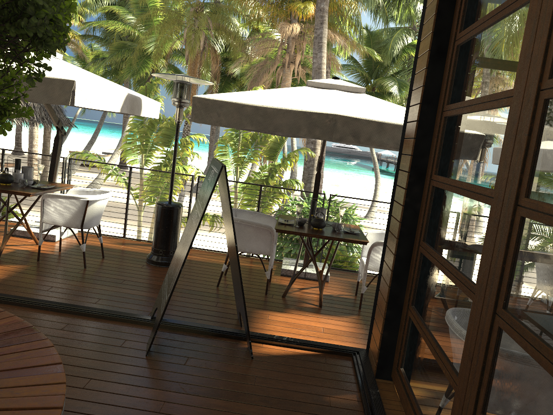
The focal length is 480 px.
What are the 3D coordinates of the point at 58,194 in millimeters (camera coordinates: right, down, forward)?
(-2234, -36, 4897)

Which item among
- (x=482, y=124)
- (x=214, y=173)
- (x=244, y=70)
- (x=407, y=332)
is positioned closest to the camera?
(x=482, y=124)

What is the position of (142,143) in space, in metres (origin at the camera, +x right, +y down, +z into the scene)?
(-3.38, -1.39, 12.11)

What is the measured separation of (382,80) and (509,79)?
2897 centimetres

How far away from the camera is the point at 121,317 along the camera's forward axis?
12.7 feet

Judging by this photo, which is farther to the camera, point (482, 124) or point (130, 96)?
point (130, 96)

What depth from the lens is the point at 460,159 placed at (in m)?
2.69

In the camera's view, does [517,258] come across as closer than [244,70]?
Yes

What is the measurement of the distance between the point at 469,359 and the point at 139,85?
34.3 m

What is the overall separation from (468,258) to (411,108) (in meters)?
1.46

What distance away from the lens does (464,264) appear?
2.40m

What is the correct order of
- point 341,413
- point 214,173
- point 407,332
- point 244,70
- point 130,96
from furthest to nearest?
point 244,70
point 130,96
point 214,173
point 407,332
point 341,413

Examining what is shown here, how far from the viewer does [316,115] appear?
12.8 ft

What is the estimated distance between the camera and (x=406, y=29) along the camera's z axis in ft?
102

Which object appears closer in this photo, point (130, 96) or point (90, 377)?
point (90, 377)

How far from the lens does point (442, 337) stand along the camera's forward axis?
2.58m

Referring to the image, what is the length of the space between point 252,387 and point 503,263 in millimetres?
1881

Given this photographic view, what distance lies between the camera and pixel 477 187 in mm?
2354

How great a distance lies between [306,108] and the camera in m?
3.93

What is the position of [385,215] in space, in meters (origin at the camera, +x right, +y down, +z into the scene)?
(6.53, 1.05, 28.57)

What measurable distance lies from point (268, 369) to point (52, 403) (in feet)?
6.01

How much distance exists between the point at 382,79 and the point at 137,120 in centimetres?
2157

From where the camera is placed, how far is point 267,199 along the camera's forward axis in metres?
10.8
